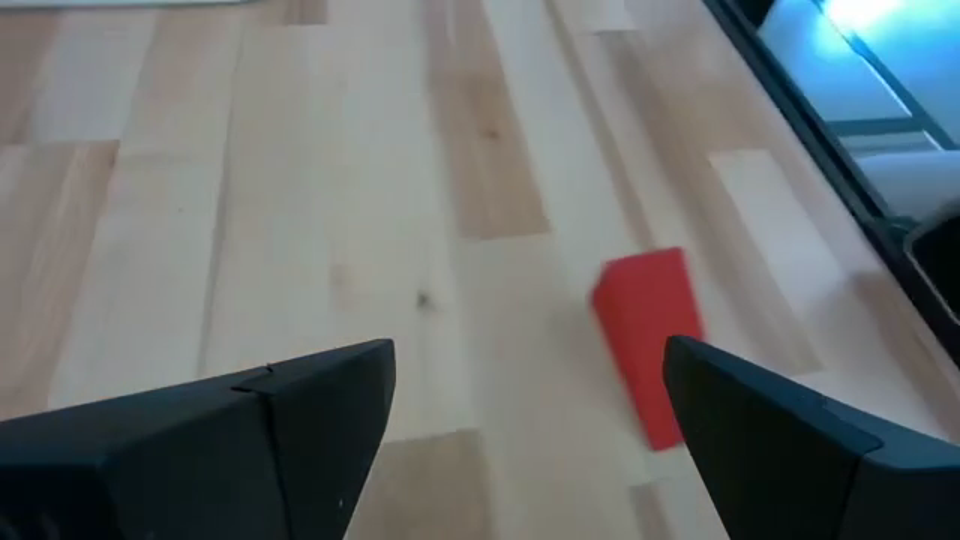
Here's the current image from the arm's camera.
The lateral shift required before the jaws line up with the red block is 0.049 meters to the right.
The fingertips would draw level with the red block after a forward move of 0.068 meters.
